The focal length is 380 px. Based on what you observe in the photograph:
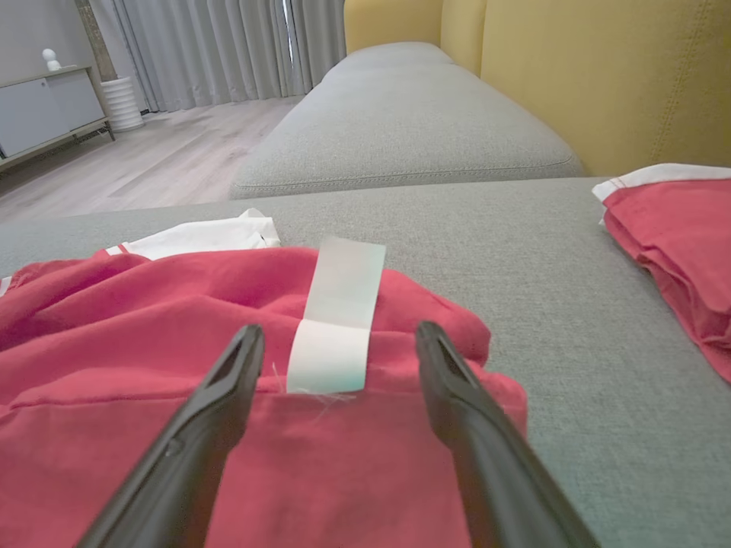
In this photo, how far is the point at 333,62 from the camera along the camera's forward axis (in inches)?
128.72

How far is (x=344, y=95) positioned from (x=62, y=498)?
96.8 cm

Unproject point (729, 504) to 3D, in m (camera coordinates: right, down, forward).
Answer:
(0.129, 0.081, 0.128)

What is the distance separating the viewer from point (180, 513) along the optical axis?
0.183 feet

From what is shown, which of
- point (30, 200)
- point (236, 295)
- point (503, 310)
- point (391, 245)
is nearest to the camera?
point (236, 295)

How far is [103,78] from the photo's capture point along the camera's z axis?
275.3 cm

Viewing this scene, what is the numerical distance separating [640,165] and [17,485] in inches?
25.97

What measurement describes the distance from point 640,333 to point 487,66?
4.266 feet

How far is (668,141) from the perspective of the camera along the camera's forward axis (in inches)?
18.97

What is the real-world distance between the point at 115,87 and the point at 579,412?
11.495 ft

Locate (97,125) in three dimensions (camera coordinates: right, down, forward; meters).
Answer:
(-1.836, -1.021, 2.473)

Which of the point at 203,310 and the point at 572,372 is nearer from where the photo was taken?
the point at 203,310

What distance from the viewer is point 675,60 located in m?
0.45

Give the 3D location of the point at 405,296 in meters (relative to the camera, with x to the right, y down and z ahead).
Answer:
(0.016, 0.009, 0.153)

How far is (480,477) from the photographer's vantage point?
6.6cm

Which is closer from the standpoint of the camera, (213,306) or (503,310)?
(213,306)

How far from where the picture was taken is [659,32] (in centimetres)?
45.8

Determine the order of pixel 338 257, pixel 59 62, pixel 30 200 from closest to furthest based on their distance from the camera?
1. pixel 338 257
2. pixel 30 200
3. pixel 59 62

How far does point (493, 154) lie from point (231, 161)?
1634 mm

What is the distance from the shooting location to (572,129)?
65.5 cm

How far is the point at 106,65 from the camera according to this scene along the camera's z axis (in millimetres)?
2742

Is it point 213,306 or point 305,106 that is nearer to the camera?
point 213,306

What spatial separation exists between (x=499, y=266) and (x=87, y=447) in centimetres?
23.3
